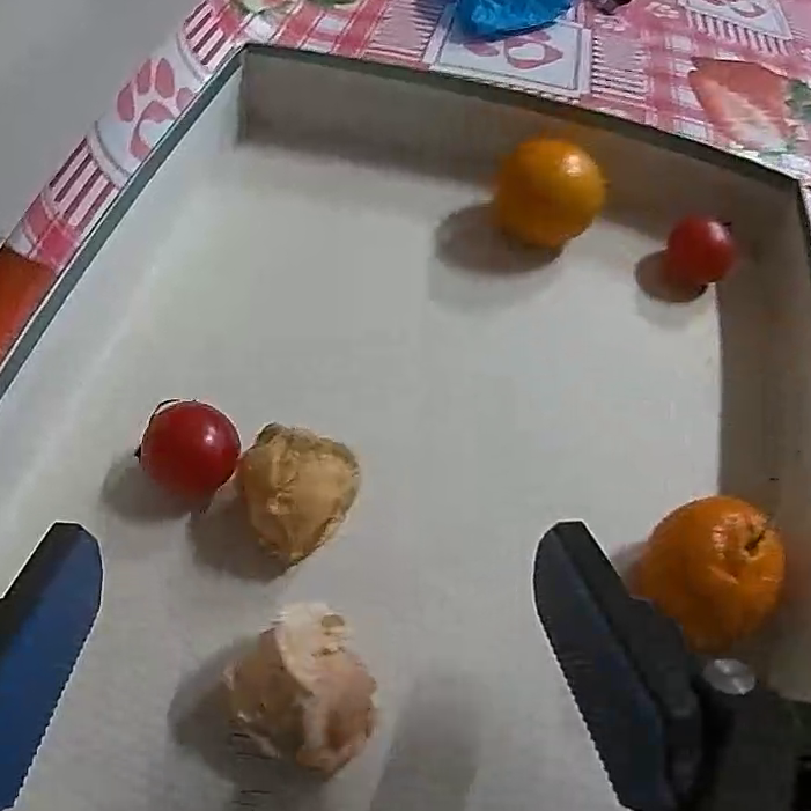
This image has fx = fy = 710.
Guess how far the tomato at (189, 445) is from the lens. Give it in millimetres. Just the number. Answer: 163
gripper aperture needed for the tomato at (189, 445), in millimetres? Just the number. Answer: 23
What is the depth value of the orange at (709, 565), in millimetres? Just the number. Answer: 132
